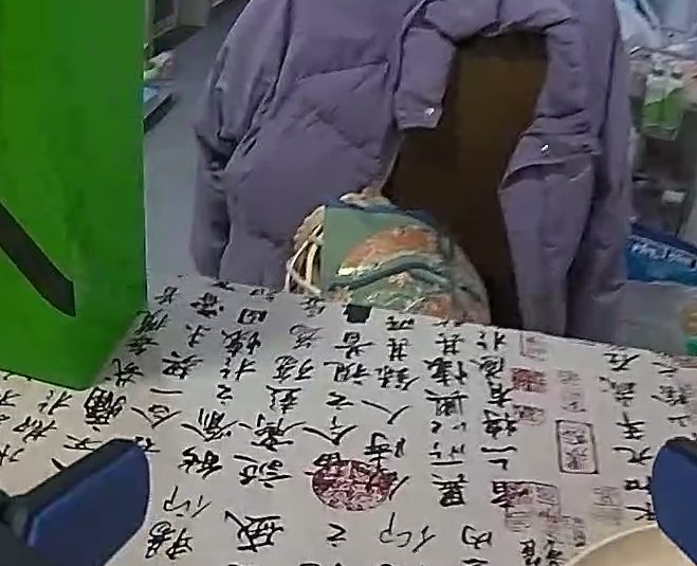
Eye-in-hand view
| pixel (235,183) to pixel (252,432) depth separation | 638 millimetres |
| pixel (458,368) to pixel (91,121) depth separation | 97 millimetres |
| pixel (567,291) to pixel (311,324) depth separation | 620 millimetres |
